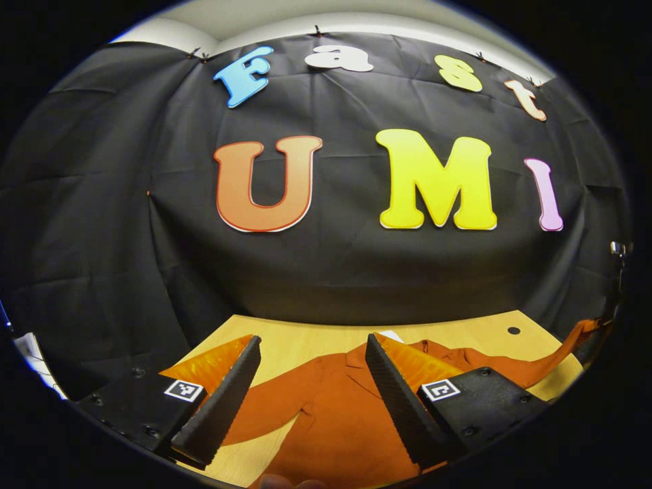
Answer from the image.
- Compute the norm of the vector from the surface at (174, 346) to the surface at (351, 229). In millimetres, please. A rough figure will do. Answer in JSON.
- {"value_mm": 818}
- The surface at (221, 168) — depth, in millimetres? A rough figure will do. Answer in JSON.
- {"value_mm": 597}
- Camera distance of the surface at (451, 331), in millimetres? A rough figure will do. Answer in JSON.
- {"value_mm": 567}
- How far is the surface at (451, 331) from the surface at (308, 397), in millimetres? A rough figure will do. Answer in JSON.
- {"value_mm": 500}
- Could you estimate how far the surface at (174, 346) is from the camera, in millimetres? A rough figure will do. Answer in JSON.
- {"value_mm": 601}
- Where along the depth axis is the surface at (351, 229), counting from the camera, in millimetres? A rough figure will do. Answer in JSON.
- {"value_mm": 578}
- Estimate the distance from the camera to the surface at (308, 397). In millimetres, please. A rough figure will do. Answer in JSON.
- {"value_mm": 337}
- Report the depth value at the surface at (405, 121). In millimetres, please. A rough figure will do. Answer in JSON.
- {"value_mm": 513}
